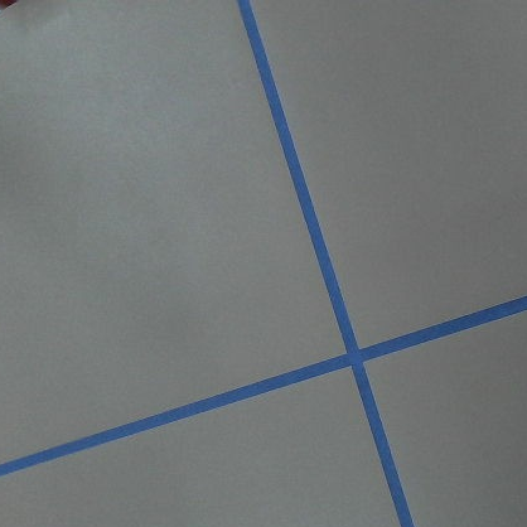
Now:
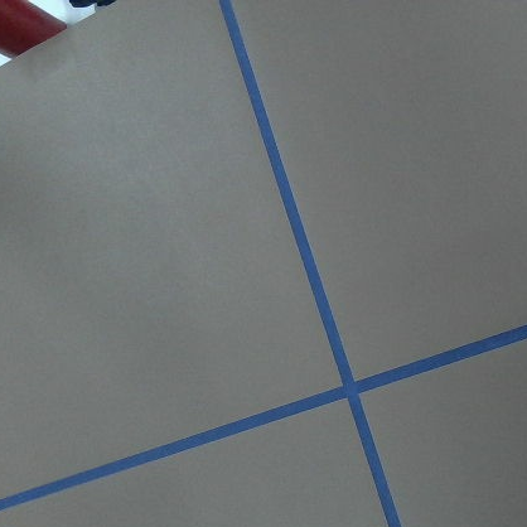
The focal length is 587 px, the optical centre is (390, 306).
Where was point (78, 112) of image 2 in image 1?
[73, 66]
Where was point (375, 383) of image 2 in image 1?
[379, 352]
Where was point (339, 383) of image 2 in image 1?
[343, 351]
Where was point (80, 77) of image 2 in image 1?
[74, 29]
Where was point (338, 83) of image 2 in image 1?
[346, 38]
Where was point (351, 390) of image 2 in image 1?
[355, 358]
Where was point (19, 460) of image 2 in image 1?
[11, 428]
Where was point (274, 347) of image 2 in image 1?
[276, 313]
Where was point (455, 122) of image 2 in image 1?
[468, 81]
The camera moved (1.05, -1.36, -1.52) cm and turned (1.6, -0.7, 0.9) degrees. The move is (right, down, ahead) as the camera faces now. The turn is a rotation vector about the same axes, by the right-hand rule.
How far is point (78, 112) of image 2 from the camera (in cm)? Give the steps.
Match in image 1: (73, 66)
Lens distortion: small
With the camera's turn undone = (73, 66) rotated by (-1.6, 0.7, -0.9) degrees = (82, 91)
Shift in y = 91 - 112 = -21 px
Pixels from centre = 91 - 306 = -215 px
Depth = (focal length × move down - pixels from centre × move ahead) / shift = (587 × (-1.36) - (-215) × (-1.52)) / (-21) = (-798.32 - 326.8) / (-21) = -1125.12 / (-21) = 53.6 cm
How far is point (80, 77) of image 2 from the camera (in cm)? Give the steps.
Match in image 1: (74, 29)
Lens distortion: small
With the camera's turn undone = (74, 29) rotated by (-1.6, 0.7, -0.9) degrees = (83, 55)
Shift in y = 55 - 77 = -22 px
Pixels from centre = 55 - 306 = -251 px
Depth = (focal length × move down - pixels from centre × move ahead) / shift = (587 × (-1.36) - (-251) × (-1.52)) / (-22) = (-798.32 - 381.52) / (-22) = -1179.84 / (-22) = 53.6 cm
